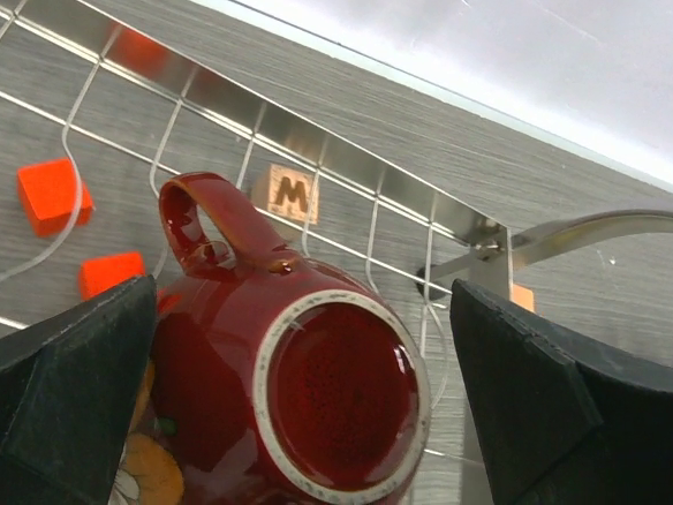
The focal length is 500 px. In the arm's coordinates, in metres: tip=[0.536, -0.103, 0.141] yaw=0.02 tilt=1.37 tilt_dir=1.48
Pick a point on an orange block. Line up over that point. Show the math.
Orange block: pixel (105, 271)
Spot straight below the gripper: (189, 365)
Gap right in the picture: about -0.048 m
Gap up in the picture: about 0.031 m
Picture right, in the arm's axes = (cos(yaw), sin(yaw)) = (cos(0.02), sin(0.02)) = (1.000, 0.020)
Picture up, in the arm's axes = (-sin(yaw), cos(yaw)) = (-0.020, 1.000)
Move = gap right * picture right + gap up * picture up = -0.048 * (1.000, 0.020) + 0.031 * (-0.020, 1.000) = (-0.049, 0.030) m
New position = tip + move = (0.536, -0.103) + (-0.049, 0.030) = (0.487, -0.073) m
Distance to move = sqrt((-0.049)^2 + 0.030^2) = 0.057 m
Lined up to begin with (within 0.02 m)? 0.057 >= 0.02, so no
